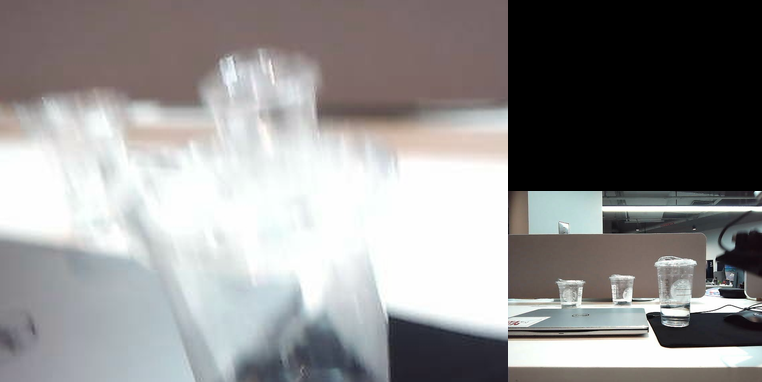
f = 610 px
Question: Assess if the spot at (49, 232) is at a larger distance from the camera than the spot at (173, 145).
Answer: No.

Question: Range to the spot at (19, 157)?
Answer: Around 85.6 cm.

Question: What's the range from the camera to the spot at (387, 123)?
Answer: Around 72.0 cm.

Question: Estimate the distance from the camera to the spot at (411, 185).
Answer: Around 54.8 cm.

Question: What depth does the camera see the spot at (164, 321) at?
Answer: Around 37.8 cm.

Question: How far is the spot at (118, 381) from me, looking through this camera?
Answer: Around 33.3 cm.

